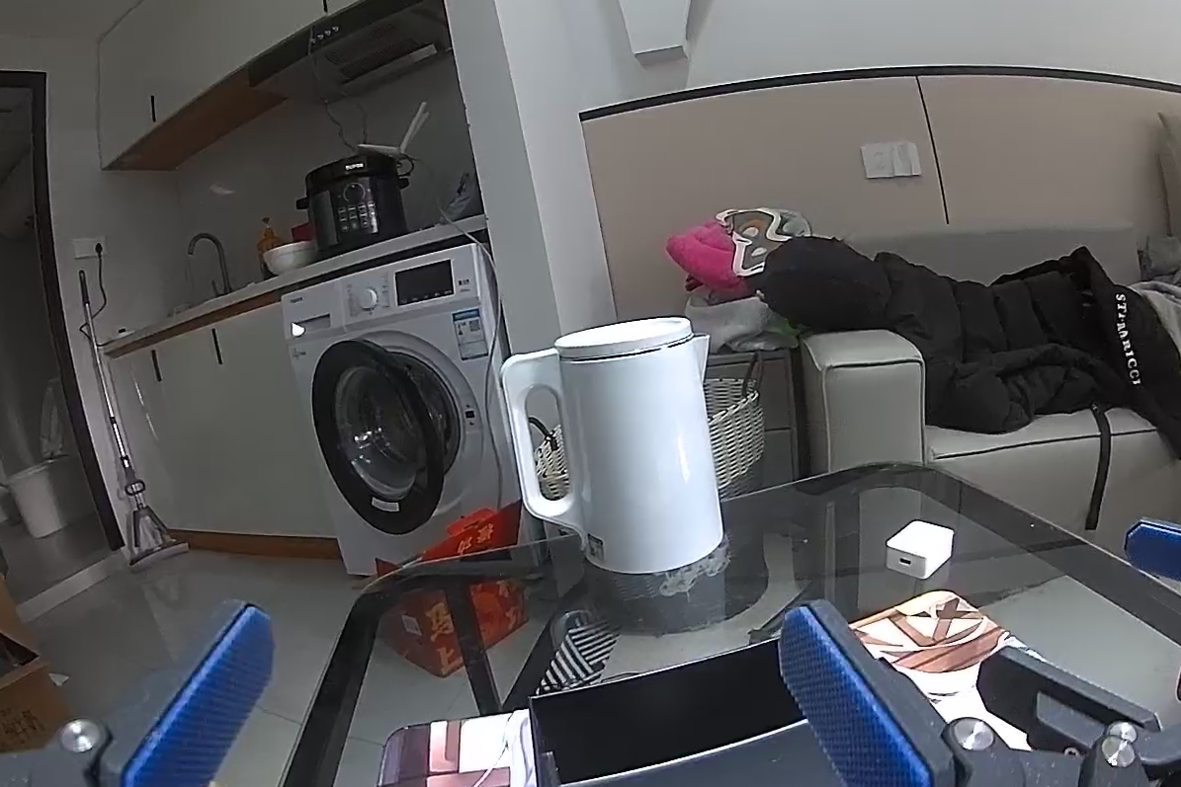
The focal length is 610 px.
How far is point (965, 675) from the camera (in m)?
0.29
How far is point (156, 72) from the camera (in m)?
1.75
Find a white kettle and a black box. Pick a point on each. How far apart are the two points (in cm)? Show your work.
White kettle: pixel (628, 383), depth ≈ 52.1 cm
Black box: pixel (649, 753), depth ≈ 30.7 cm
Gap across the image ≈ 22.6 cm
Depth gap = 52.1 − 30.7 = 21.4 cm
Total distance = √(gap across the image² + depth gap²) = √(22.6² + 21.4²) = 31.1 cm
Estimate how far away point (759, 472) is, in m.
1.19
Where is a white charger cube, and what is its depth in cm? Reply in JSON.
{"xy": [918, 548], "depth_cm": 42.9}
